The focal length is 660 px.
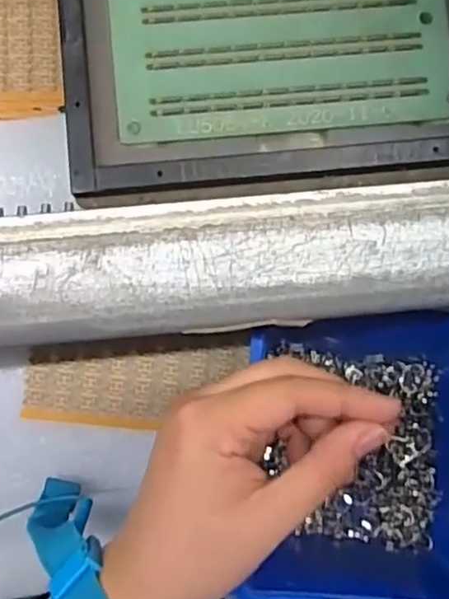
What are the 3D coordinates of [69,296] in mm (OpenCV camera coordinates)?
(-59, -2, 246)

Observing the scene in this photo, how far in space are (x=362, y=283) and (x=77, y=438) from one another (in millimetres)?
179

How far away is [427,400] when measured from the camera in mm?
361

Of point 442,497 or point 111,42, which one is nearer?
point 111,42

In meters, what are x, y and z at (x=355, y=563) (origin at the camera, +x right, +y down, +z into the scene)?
(0.065, 0.130, 0.348)

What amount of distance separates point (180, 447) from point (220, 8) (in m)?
0.176

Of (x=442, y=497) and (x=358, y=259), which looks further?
(x=442, y=497)

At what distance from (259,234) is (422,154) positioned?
74mm

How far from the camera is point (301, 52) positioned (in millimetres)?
266

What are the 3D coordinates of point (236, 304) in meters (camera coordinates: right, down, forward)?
(0.004, 0.001, 0.252)

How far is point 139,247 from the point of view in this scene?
0.248 metres

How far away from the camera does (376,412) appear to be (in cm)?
25.3

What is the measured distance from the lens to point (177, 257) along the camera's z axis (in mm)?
250

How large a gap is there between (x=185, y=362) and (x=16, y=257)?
0.134 meters

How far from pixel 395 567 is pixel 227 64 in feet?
0.837

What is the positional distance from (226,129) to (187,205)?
0.036 meters

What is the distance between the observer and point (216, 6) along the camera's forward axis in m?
0.263

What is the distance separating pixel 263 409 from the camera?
245 mm

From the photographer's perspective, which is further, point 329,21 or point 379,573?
point 379,573

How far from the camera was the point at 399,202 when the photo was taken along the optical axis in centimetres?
26.2

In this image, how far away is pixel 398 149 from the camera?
0.261 meters
